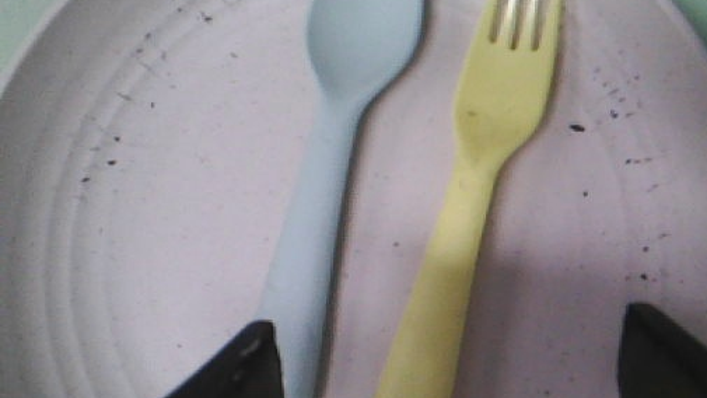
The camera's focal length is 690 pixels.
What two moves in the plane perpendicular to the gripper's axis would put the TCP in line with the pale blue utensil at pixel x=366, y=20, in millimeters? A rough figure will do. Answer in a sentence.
The alignment correction needed for the pale blue utensil at pixel x=366, y=20 in the tool frame is 26 mm to the left and 43 mm up.
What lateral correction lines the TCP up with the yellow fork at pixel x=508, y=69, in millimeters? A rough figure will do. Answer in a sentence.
The lateral offset of the yellow fork at pixel x=508, y=69 from the gripper fingertips is 14 mm to the right.
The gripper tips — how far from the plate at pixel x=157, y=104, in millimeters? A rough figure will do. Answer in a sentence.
The plate at pixel x=157, y=104 lies roughly 138 mm from the fingertips.
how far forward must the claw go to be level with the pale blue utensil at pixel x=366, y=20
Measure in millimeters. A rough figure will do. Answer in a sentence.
For the fingertips to be even with the pale blue utensil at pixel x=366, y=20, the arm must advance 105 mm.
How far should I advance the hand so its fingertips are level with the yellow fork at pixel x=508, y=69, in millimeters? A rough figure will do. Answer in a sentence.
Depth-wise, along the approach, the yellow fork at pixel x=508, y=69 lies in front of the fingers by 90 mm.
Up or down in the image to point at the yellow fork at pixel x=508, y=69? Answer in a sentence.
For the fingers to point right at the yellow fork at pixel x=508, y=69, the wrist-cam view says move up.
